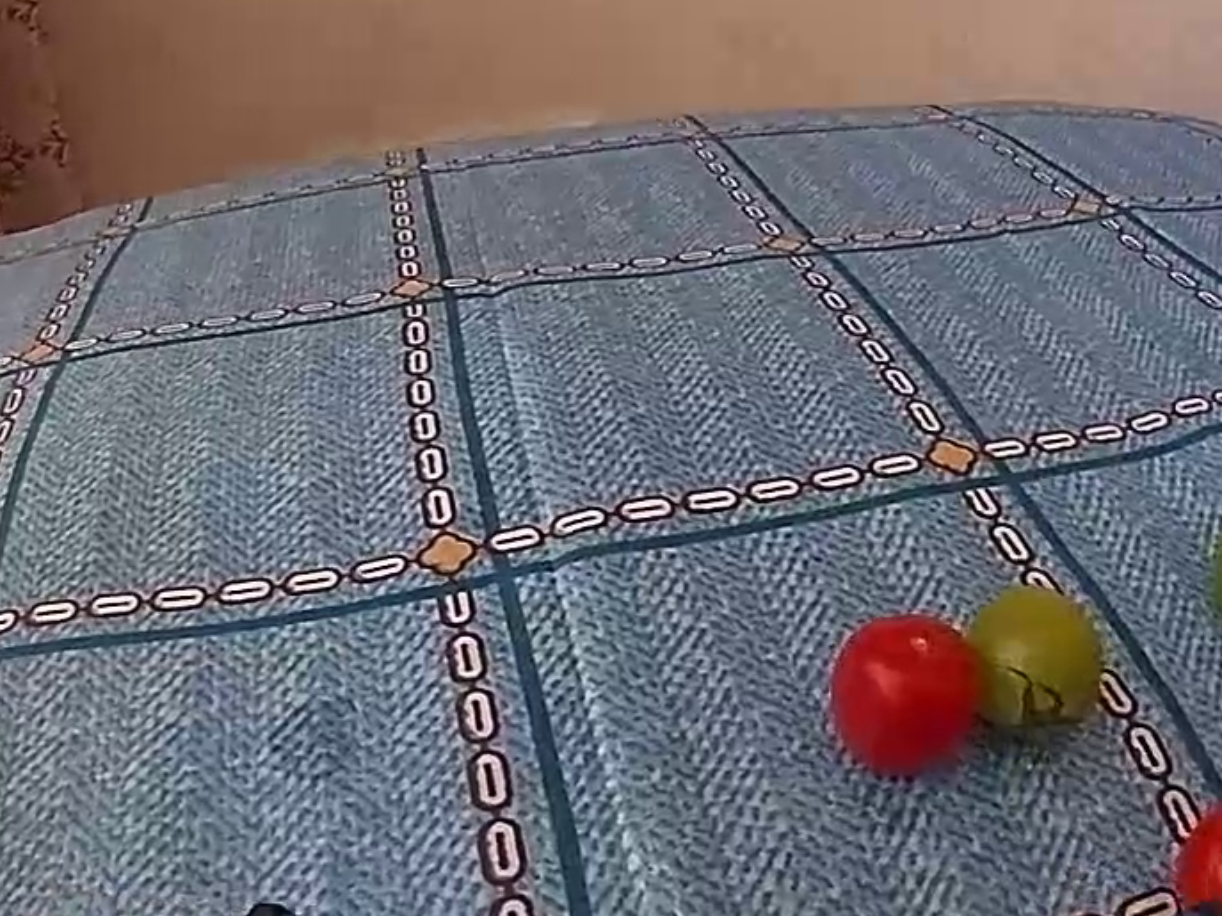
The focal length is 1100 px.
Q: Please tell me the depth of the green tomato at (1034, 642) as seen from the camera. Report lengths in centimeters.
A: 20.0 centimeters.
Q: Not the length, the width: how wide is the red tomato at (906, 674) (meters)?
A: Close to 0.027 meters.
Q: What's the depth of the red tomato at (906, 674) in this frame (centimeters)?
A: 19.1 centimeters or so.
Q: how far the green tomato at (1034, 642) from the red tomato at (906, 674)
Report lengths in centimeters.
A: Estimated: 2.8 centimeters.
